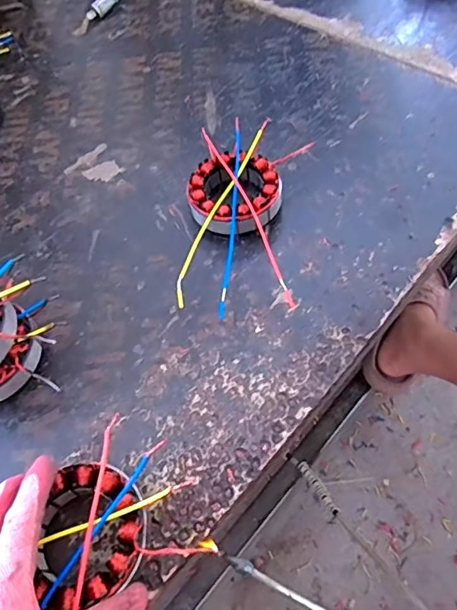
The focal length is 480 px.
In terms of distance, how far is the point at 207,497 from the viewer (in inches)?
12.97

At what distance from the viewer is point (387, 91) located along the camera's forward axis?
0.534 metres

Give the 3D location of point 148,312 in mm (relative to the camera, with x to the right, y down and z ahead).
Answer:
(-69, 6, 413)

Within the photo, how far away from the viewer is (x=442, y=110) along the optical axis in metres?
0.510

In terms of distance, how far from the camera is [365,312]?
1.287 feet

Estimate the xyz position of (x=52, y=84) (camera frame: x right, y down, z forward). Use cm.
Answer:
(-22.2, -27.9, 60.6)

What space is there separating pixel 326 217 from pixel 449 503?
622mm

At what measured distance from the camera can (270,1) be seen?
644 millimetres

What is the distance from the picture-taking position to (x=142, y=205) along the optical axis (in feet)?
1.586

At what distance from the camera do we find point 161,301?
41.8cm

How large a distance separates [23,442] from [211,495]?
14.8 centimetres

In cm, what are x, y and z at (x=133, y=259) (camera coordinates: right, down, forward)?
(-8.9, -4.2, 44.8)

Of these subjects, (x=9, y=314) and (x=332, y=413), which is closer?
(x=9, y=314)

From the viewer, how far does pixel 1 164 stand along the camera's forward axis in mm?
534

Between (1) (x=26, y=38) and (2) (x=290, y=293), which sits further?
(1) (x=26, y=38)

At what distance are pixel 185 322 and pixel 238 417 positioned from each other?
94 mm

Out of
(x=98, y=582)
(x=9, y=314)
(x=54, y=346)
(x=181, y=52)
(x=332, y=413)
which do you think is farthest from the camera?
(x=332, y=413)

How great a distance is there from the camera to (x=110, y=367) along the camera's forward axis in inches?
15.26

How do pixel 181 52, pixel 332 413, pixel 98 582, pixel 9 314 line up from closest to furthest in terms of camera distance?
pixel 98 582 < pixel 9 314 < pixel 181 52 < pixel 332 413

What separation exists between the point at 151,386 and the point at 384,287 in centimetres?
20.9

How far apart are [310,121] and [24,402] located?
400mm

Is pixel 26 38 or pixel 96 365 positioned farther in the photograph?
pixel 26 38

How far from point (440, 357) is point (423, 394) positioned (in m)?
0.280
